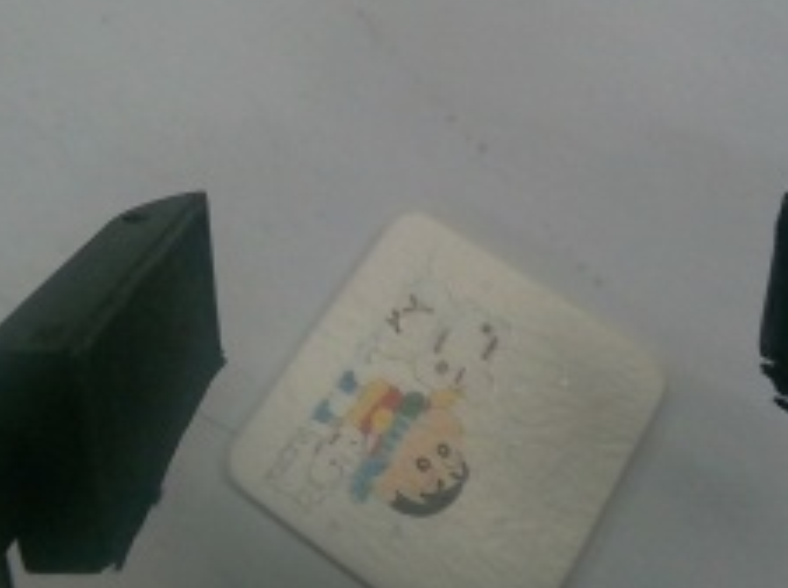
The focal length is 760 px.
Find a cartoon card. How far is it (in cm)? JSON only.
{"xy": [436, 442], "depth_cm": 12.9}
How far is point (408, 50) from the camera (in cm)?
16.2
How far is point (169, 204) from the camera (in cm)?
9.4
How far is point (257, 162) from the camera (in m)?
0.154
